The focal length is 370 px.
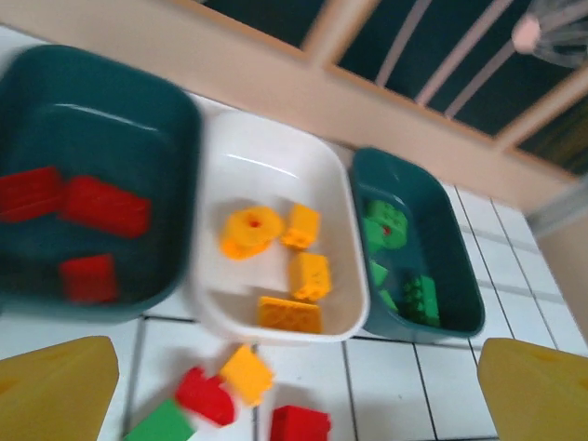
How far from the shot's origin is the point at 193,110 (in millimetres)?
367

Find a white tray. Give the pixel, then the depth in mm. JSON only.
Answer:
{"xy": [266, 173], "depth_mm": 454}

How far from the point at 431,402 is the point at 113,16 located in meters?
0.537

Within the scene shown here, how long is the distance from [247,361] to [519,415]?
256mm

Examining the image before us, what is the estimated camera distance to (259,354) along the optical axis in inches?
13.09

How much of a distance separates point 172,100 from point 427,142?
1.283ft

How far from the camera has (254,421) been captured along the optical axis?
11.80 inches

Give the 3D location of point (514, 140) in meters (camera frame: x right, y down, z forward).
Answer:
(0.354, -0.128, 0.589)

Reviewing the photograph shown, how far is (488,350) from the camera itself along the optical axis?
91mm

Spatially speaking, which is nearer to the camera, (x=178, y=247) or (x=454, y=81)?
(x=178, y=247)

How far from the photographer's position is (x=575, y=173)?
671 millimetres

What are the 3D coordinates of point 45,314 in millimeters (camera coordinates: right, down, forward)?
(-178, 67, 259)

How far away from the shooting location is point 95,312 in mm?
230

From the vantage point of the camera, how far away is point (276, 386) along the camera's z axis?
32.4 centimetres

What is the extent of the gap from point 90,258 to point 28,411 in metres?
0.251

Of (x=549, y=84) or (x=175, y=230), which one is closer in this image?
(x=175, y=230)

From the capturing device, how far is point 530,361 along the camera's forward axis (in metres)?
0.077

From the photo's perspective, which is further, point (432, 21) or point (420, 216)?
point (420, 216)
